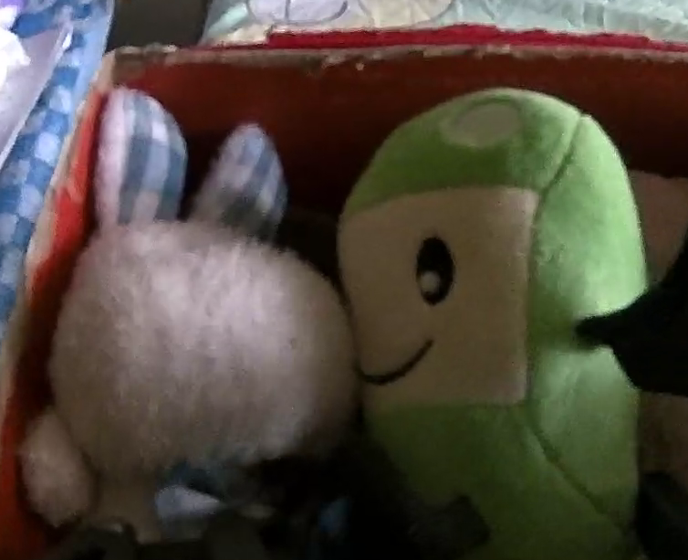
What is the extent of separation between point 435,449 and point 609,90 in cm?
13.1

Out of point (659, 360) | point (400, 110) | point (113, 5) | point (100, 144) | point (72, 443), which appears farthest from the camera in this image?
point (113, 5)

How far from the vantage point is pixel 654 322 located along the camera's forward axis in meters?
0.111

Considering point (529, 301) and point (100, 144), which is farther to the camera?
point (100, 144)

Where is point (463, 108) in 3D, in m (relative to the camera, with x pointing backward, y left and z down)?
(-0.145, -0.025, -0.038)

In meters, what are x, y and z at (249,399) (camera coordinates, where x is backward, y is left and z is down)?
(-0.133, 0.019, 0.023)

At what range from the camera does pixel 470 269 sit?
128 millimetres

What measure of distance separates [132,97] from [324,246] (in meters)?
0.078

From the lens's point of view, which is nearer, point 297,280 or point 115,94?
point 297,280

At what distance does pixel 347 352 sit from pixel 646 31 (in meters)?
0.384

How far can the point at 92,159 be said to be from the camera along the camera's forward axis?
0.176 m

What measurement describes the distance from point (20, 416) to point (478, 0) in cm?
40.8

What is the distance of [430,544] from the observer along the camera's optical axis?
0.125 m

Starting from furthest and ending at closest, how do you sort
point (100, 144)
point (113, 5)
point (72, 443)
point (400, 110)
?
point (113, 5)
point (400, 110)
point (100, 144)
point (72, 443)

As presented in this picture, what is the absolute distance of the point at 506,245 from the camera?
0.406 ft

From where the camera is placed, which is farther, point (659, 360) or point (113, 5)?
point (113, 5)

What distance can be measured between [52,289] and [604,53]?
16.7 cm

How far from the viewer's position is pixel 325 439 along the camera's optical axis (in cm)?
14.2

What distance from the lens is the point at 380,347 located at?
14.2 centimetres

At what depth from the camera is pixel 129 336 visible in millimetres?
128

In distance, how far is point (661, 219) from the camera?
191 mm

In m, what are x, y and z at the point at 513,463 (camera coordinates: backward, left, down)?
(-0.120, -0.031, 0.034)

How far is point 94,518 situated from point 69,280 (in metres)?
0.057
